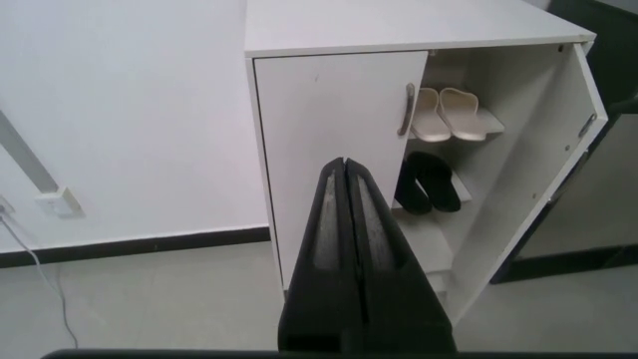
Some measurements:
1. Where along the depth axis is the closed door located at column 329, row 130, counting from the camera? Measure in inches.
The closed door located at column 329, row 130 sits about 22.3 inches away.
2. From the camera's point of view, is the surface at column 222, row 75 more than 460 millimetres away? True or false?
True.
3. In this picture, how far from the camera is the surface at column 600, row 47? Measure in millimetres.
About 678 millimetres.
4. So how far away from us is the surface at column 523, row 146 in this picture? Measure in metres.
That's 0.687 metres.
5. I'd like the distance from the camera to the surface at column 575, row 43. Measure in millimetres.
Its depth is about 540 millimetres.
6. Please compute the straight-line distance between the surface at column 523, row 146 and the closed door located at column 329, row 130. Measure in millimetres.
They're about 434 millimetres apart.
